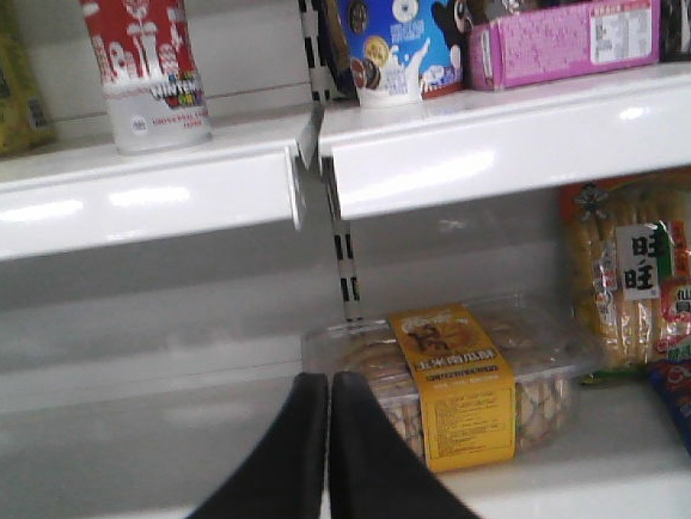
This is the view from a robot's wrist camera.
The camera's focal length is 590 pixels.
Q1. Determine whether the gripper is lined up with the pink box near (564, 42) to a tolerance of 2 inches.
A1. no

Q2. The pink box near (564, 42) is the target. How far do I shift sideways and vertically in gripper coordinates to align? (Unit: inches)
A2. right 4.8 inches and up 2.8 inches

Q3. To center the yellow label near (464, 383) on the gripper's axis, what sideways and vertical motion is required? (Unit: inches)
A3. right 4.0 inches and down 6.7 inches

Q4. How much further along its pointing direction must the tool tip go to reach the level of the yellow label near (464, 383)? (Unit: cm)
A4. 28.2 centimetres

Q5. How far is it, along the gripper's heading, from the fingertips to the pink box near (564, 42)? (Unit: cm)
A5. 22.8 centimetres

